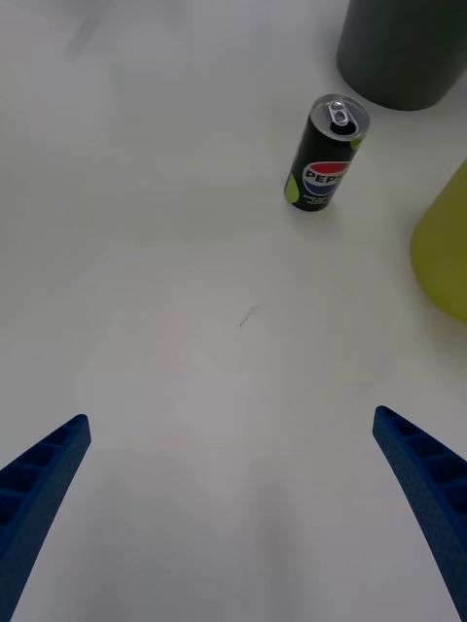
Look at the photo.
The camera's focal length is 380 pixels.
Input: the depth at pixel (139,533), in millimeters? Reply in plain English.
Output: The distance between the lens and pixel (139,533) is 276 mm.
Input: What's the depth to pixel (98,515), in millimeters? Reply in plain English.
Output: The estimated depth of pixel (98,515) from the camera is 276 mm.
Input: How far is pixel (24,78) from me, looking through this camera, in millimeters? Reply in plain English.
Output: The scene depth at pixel (24,78) is 412 mm.
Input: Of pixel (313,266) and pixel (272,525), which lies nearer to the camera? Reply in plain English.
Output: Looking at pixel (313,266) and pixel (272,525), what sits nearer the lens is pixel (272,525).
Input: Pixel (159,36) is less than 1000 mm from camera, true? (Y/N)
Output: Y
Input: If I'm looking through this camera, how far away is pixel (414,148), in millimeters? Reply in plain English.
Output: The z-distance from the camera to pixel (414,148) is 456 mm.
